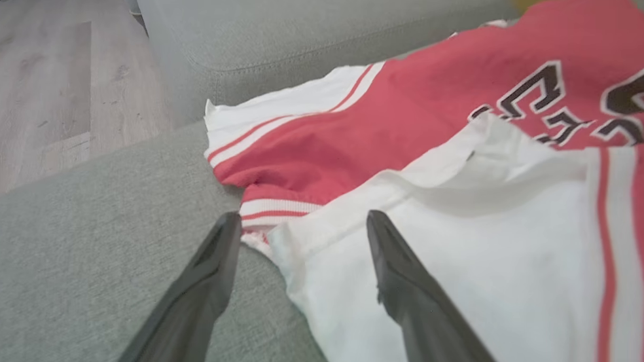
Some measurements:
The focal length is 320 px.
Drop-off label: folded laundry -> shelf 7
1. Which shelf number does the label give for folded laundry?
The label says folded laundry goes on shelf 7.
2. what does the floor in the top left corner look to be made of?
Wood or wood-look planks
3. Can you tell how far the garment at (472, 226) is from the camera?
137 millimetres
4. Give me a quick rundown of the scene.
Red and white clothing with stripes and dark-outlined lettering is lying loosely on a grey upholstered seat. Two dark gripper fingers reach in from the bottom, and a bit of wood-look floor shows at the top left.
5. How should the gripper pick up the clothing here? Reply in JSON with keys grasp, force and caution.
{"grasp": "pinch a raised fold or edge of the fabric", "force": "light but firm enough not to slip", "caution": "lift slowly and avoid pinching the seat upholstery"}
